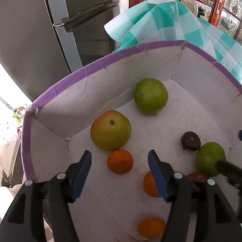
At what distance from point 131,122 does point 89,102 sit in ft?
0.28

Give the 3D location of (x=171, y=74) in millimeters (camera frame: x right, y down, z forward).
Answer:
(128, -115, 263)

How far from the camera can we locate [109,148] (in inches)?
6.54

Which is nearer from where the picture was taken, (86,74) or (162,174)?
(162,174)

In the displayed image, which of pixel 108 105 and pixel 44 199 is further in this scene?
pixel 108 105

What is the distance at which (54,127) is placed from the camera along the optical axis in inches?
6.03

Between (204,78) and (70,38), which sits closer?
(204,78)

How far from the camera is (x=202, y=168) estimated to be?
0.476 feet

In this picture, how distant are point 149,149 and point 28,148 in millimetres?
179

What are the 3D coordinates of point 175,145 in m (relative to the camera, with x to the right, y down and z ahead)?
(0.101, 0.045, 0.200)

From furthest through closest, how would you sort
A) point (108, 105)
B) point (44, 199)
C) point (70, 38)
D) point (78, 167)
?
point (70, 38), point (108, 105), point (78, 167), point (44, 199)

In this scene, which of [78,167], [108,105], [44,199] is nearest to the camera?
[44,199]

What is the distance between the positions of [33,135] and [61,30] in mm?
379

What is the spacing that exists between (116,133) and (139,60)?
12.0 centimetres

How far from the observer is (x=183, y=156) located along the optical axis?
190 mm

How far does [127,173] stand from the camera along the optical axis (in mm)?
180

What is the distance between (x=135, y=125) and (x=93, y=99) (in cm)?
9.1

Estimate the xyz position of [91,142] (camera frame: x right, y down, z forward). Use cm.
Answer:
(-5.2, 3.8, 20.3)

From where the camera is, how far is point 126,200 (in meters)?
0.16

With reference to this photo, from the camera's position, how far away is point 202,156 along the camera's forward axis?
15.1 centimetres

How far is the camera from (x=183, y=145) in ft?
0.59

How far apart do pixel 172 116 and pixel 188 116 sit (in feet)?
0.13

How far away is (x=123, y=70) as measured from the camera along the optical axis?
0.17m
